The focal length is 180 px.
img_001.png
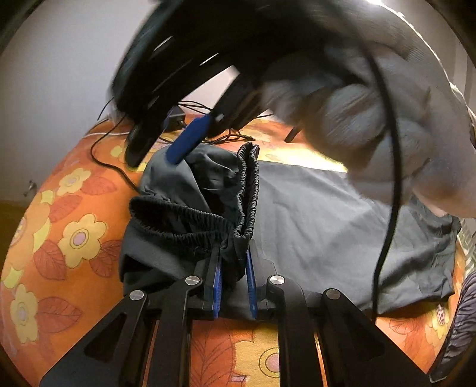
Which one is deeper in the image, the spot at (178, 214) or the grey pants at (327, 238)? the grey pants at (327, 238)
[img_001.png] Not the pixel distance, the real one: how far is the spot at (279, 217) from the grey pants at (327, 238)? 0.055 m
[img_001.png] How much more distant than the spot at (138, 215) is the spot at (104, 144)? 0.109 m
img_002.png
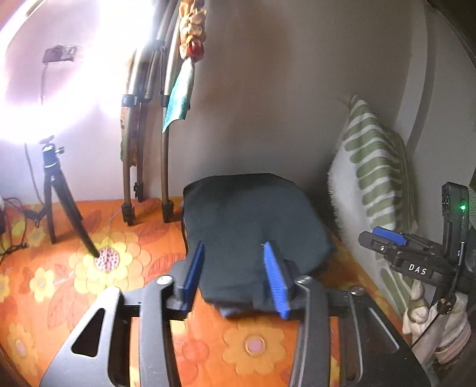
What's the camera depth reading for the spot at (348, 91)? 0.430 m
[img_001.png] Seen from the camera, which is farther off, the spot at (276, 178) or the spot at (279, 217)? the spot at (276, 178)
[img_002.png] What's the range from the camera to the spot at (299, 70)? 0.353 m
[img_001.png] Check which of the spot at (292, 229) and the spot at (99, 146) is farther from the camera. the spot at (99, 146)
